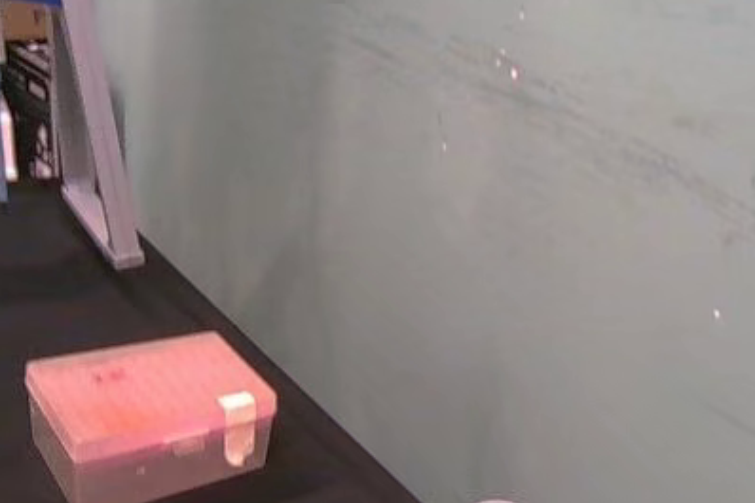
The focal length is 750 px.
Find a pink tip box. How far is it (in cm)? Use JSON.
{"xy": [148, 422], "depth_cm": 39.6}
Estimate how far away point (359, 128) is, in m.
0.975
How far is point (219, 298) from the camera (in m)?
1.364
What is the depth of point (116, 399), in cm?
40.5
